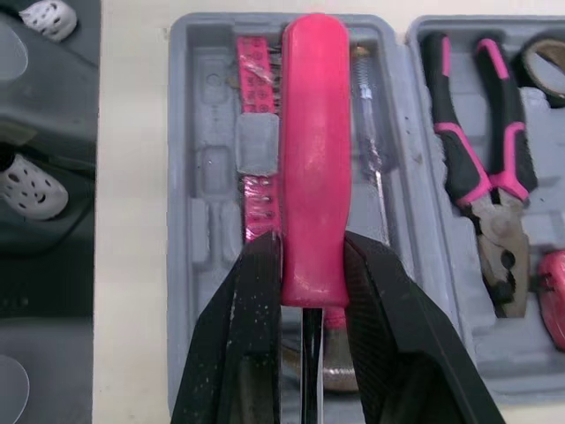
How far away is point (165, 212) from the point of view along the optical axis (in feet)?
0.553

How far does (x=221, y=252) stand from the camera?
0.515 ft

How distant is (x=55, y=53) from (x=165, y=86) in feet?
0.574

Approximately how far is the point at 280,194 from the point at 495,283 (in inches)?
4.88

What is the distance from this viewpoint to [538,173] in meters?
0.178

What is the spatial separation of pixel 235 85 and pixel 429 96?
0.338 ft

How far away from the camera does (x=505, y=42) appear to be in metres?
0.196

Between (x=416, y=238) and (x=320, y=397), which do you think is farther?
(x=416, y=238)

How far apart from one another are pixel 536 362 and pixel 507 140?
10.7 cm

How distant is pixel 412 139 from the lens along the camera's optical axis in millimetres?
169

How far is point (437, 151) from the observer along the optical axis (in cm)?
17.3

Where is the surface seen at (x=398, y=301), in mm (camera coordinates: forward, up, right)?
(65, -16, 22)

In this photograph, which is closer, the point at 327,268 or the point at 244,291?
the point at 244,291

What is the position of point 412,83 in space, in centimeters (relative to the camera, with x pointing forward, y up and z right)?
(18.0, 6.9, 6.8)

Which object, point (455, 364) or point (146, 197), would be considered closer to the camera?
point (455, 364)

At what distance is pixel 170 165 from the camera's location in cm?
15.9

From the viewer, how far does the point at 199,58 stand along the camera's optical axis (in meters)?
0.182

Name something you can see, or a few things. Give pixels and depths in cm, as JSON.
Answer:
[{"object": "pink-handled screwdriver", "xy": [313, 132], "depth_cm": 9.5}]
